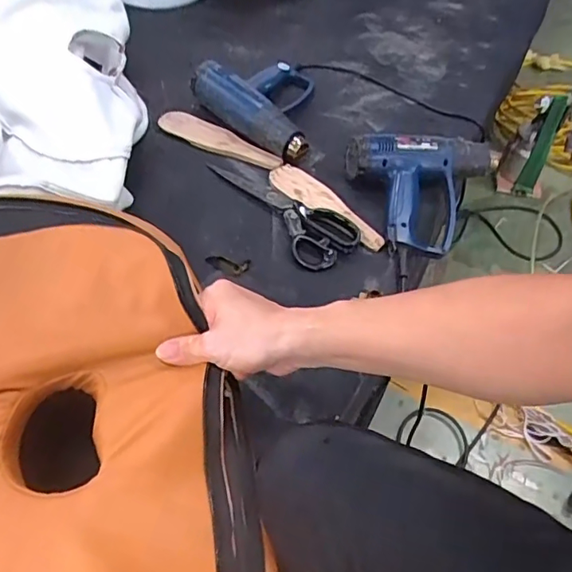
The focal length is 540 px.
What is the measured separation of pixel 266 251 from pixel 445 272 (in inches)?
22.89

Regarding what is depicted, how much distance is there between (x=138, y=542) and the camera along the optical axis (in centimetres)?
38.1

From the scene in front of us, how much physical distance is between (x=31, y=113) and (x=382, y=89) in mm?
613

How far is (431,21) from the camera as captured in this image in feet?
3.62

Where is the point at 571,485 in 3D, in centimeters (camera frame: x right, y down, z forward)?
(47.4, 33.1, 89.7)

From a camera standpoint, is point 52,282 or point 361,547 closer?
point 361,547

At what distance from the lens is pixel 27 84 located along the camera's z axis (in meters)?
0.79

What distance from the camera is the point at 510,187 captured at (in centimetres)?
132.6

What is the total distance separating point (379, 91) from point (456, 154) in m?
0.28

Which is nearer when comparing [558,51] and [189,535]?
[189,535]

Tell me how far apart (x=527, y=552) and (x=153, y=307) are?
35.0 centimetres

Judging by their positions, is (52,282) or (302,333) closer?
(302,333)

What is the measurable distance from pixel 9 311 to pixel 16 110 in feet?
1.48

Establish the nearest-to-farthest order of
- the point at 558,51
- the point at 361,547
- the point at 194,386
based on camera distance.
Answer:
the point at 361,547, the point at 194,386, the point at 558,51

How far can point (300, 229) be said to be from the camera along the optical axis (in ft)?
2.50

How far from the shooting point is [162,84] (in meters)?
0.99

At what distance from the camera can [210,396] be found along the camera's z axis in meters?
0.47

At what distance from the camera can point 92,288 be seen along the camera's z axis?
0.49m

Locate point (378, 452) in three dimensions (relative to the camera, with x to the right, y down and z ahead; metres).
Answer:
(0.069, 0.123, 0.400)

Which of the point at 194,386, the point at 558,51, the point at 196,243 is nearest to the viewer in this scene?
the point at 194,386

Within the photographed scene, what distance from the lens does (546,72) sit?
1.59m

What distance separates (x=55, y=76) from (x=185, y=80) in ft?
0.81

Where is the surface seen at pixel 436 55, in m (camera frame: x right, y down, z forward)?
(0.304, -0.466, 1.093)
